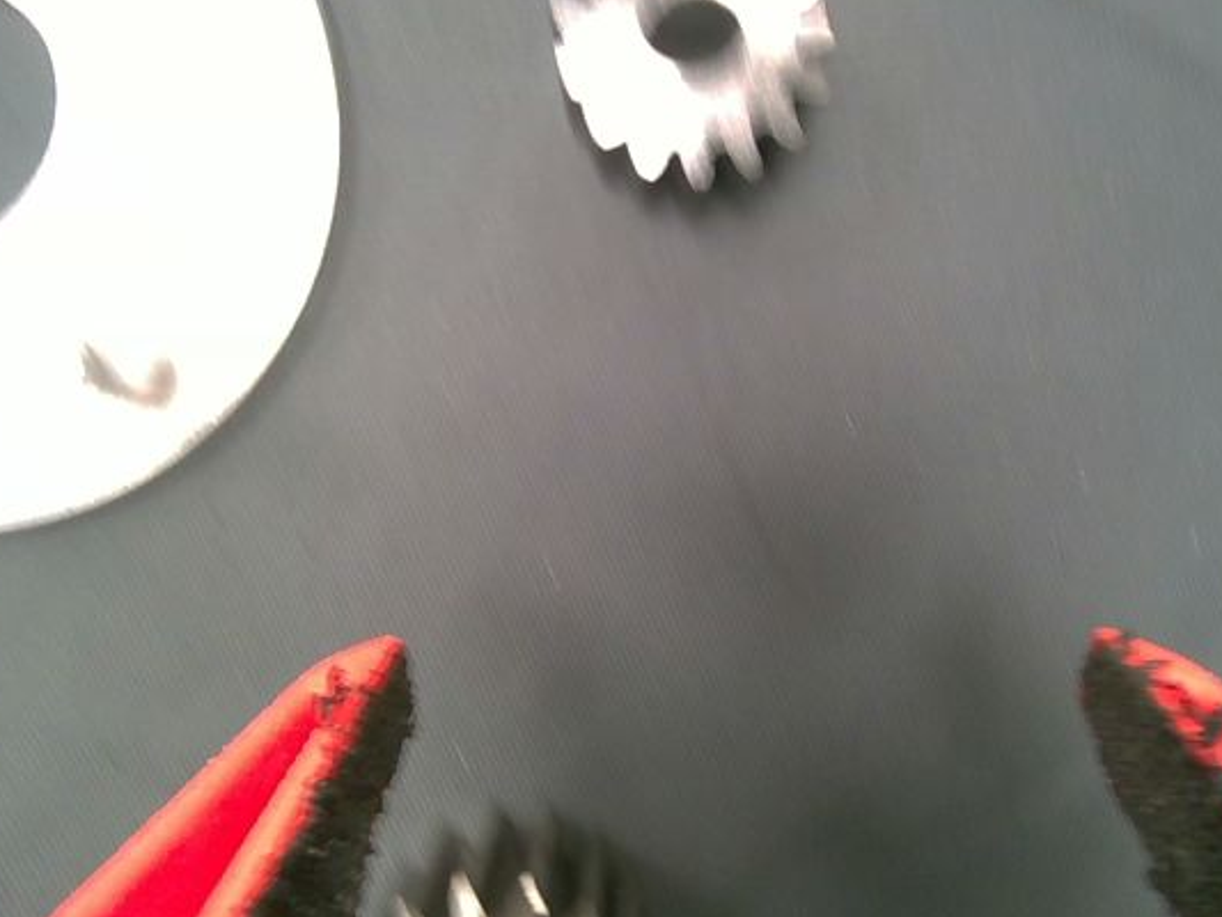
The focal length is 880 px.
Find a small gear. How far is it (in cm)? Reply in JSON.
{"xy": [654, 104], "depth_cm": 14.9}
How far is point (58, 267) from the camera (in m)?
0.155
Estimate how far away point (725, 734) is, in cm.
17.2
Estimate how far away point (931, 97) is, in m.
0.165
